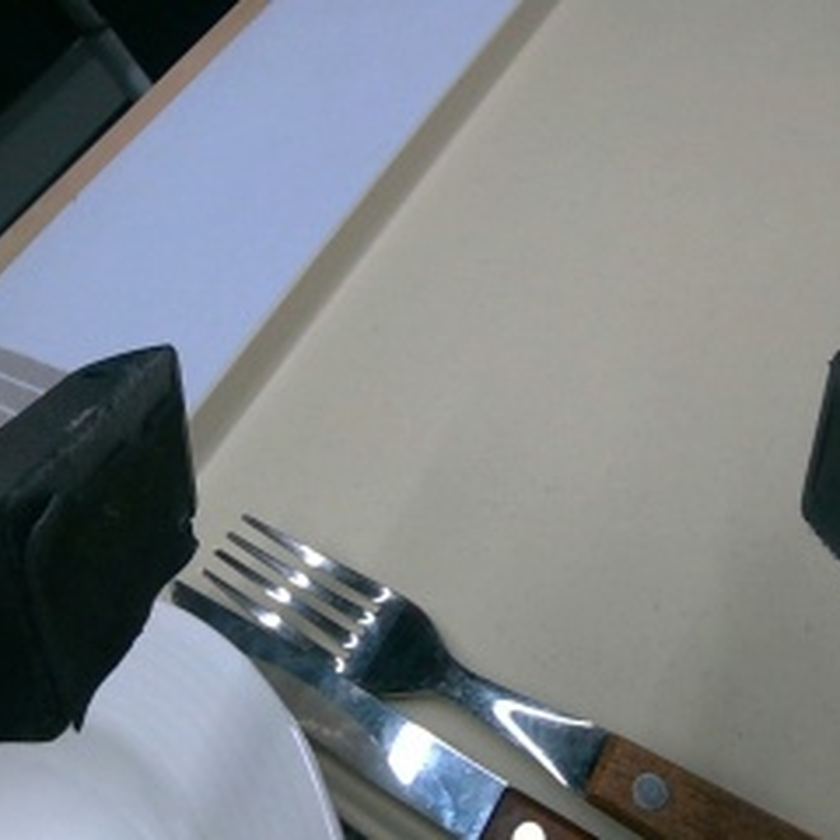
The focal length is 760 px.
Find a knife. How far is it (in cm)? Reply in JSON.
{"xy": [404, 761], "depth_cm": 15.7}
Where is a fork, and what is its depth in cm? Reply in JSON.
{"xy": [341, 617], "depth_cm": 18.7}
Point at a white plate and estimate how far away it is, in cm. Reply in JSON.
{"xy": [187, 761], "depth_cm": 15.1}
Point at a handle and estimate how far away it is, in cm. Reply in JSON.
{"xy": [645, 792], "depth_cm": 13.1}
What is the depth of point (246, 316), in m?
0.29
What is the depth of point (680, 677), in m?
0.15
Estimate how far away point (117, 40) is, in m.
1.62
